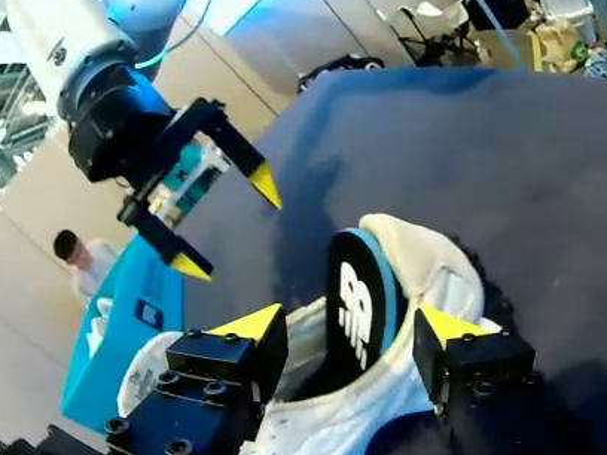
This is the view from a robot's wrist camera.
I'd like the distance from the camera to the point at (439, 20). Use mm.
around 1472 mm
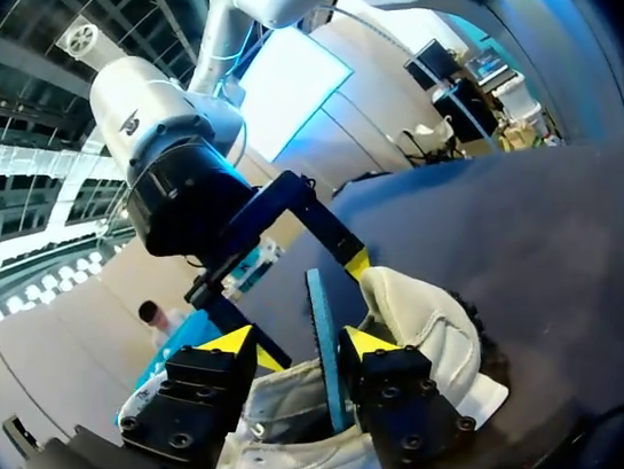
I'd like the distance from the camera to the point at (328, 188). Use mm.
around 2146 mm
